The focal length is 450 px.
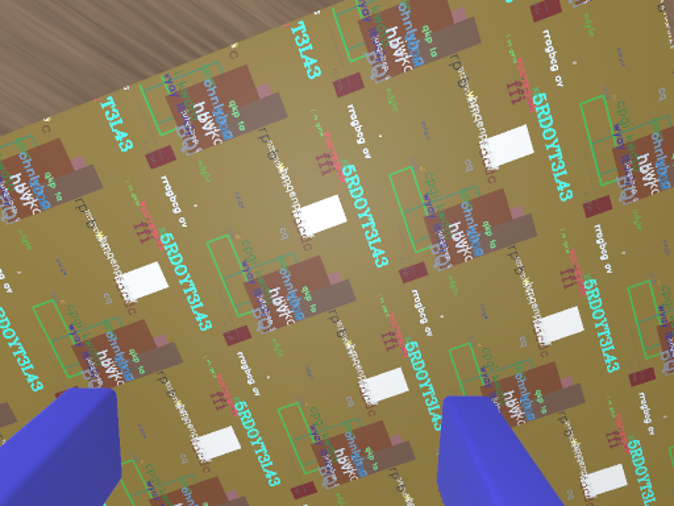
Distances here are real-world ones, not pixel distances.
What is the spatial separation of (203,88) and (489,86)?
0.070m

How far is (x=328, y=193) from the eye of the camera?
116 millimetres

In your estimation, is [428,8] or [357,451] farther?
[357,451]

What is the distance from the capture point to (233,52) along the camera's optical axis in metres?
0.109

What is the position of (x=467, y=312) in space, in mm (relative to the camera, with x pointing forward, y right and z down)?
(122, 35, 16)

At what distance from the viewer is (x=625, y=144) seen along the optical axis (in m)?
0.114

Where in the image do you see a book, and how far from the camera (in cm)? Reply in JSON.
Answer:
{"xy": [360, 254], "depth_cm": 11.9}

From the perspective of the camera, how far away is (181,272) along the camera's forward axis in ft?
0.391

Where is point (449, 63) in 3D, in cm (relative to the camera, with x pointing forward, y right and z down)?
(11.0, 2.7, -4.6)

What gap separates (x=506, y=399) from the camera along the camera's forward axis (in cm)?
12.6

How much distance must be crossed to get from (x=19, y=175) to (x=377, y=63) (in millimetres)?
94

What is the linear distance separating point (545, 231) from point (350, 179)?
53 mm

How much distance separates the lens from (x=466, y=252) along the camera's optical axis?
11.9cm

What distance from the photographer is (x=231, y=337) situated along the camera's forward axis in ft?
0.402

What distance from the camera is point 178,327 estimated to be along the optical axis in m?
0.122

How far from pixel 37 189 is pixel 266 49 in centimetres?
6.8

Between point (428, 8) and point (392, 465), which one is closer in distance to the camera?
point (428, 8)
